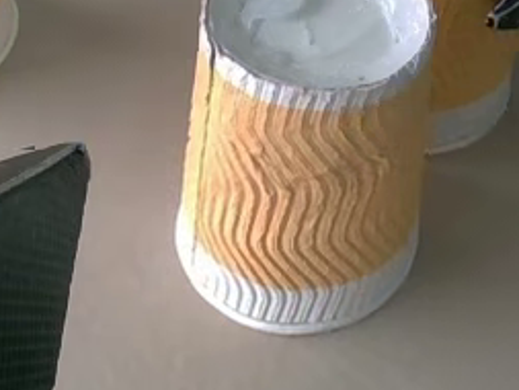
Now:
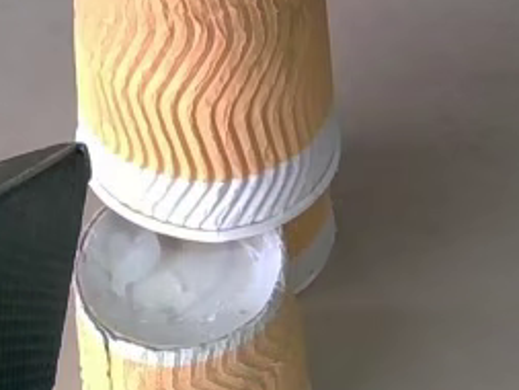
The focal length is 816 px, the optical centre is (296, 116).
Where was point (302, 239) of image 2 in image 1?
[463, 94]
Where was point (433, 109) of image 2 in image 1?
out of view
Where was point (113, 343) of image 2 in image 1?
[219, 60]
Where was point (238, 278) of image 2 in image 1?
[372, 52]
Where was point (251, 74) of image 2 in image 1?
moved
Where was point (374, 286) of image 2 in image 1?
out of view
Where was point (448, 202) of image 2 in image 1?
out of view
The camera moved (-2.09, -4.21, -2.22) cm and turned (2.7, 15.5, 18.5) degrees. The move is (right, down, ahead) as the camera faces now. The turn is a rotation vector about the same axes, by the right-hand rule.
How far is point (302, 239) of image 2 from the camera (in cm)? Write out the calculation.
In image 1: (463, 94)
Lens distortion: small
Corrected for the turn = (463, 94) rotated by (-2.7, -15.5, -18.5) degrees = (234, 116)
Parallax in y = 116 - 239 = -123 px
Pixels from centre = 116 - 116 = 0 px
Depth = (focal length * move down - pixels from centre * move ahead) / parallax = (816 * (-4.21) - 0 * (-2.22)) / (-123) = (-3435.36 - 0) / (-123) = -3435.36 / (-123) = 27.9 cm
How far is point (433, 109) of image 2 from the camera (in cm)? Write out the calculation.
In image 1: out of view, so can't triangulate
Estimated depth ~ 34.5 cm
